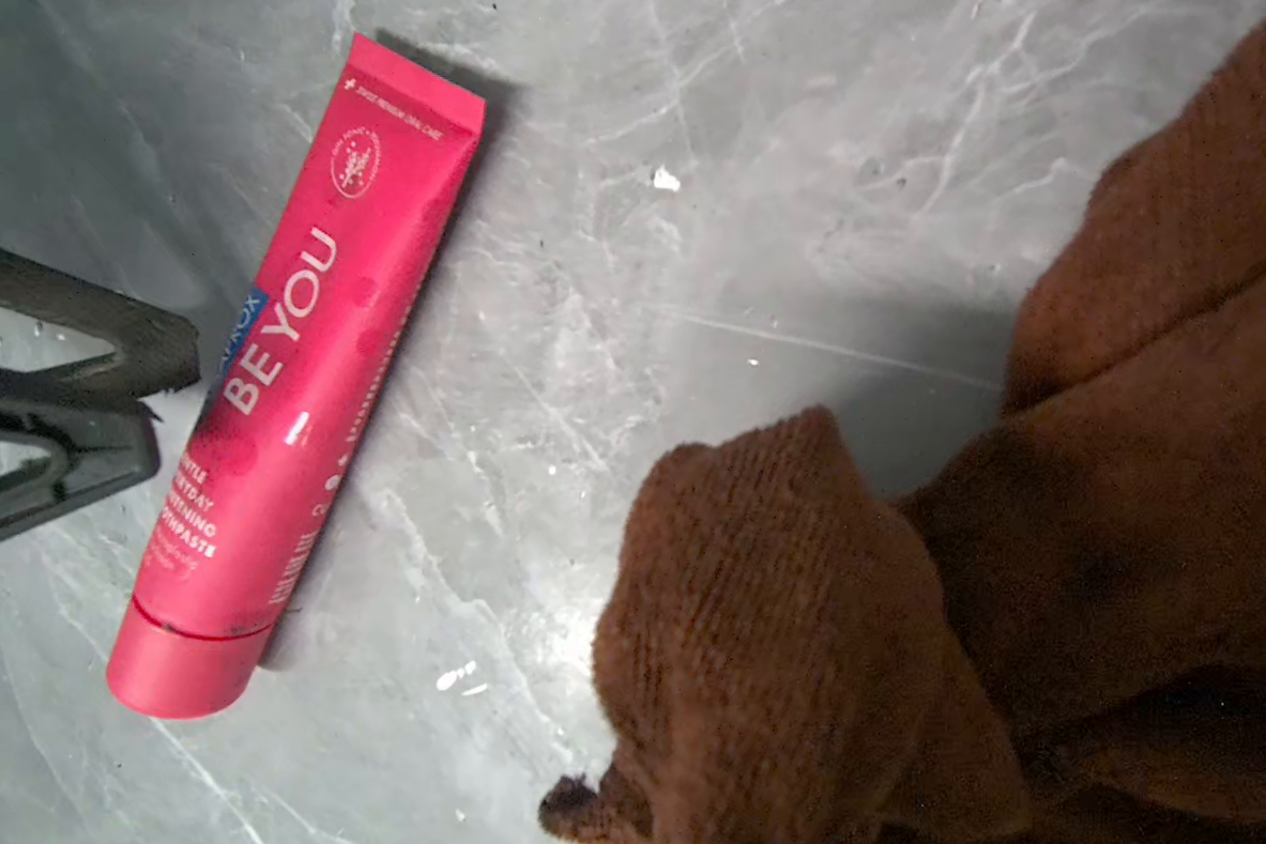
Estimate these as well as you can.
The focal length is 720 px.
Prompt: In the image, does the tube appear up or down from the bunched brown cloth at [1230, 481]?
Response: Up

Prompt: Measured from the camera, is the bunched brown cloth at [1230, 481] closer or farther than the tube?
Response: Closer

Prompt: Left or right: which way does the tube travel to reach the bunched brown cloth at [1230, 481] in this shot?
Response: Right

